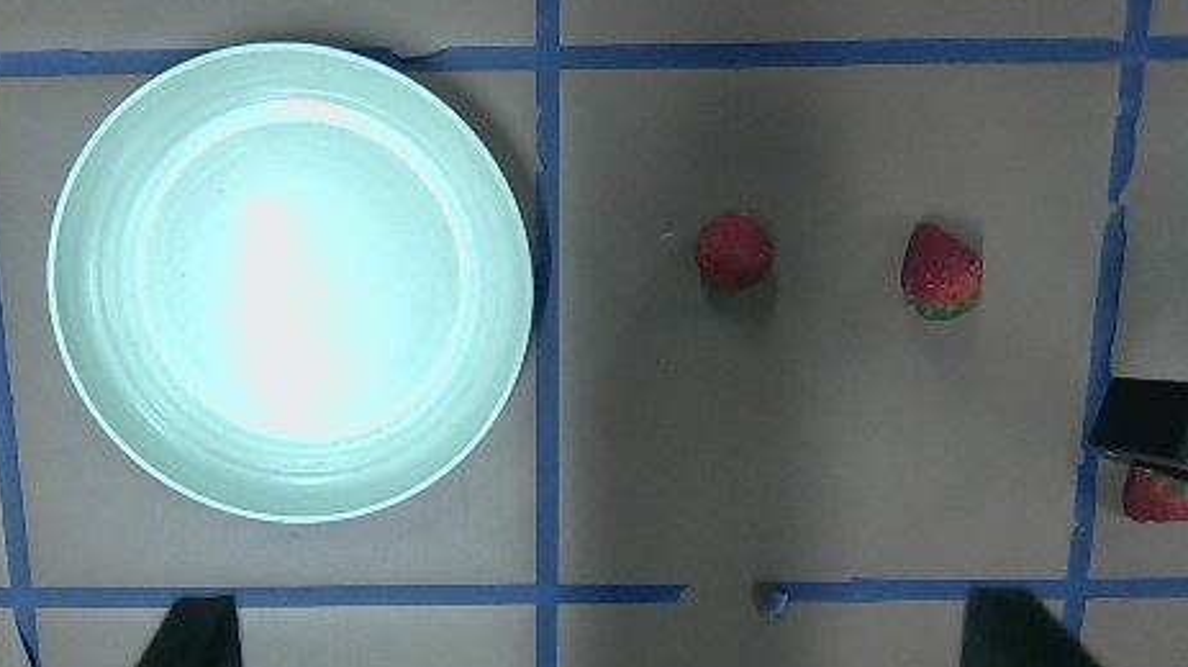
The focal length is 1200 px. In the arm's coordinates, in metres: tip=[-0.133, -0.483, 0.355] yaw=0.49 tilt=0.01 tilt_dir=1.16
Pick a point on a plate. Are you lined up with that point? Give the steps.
Plate: at (291, 260)
Where the gripper would land: (551, 262)
Offset right in the image ≈ -0.109 m
Offset up in the image ≈ 0.002 m
Image right, in the arm's axes = (cos(yaw), sin(yaw)) = (cos(0.49), sin(0.49)) = (0.882, 0.471)
Image up, in the arm's axes = (-sin(yaw), cos(yaw)) = (-0.471, 0.882)
Move = offset right · image right + offset up · image up = -0.109 · (0.882, 0.471) + 0.002 · (-0.471, 0.882) = (-0.097, -0.050) m
Goal = tip + move = (-0.133, -0.483) + (-0.097, -0.050) = (-0.230, -0.533) m
Distance to move = √((-0.097)² + (-0.050)²) = 0.109 m
Lined up (within 0.02 m)? 0.109 ≥ 0.02, so no
